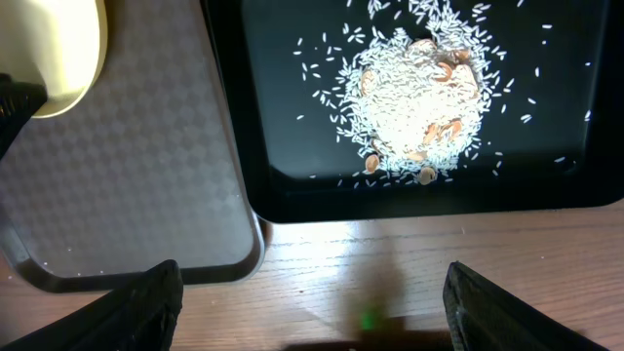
lateral/vertical alignment correction for the pale yellow plate at (x=53, y=29)
Answer in centimetres. No need to be exact. Leave out the unit. Positive means right and up. (-22, +7)
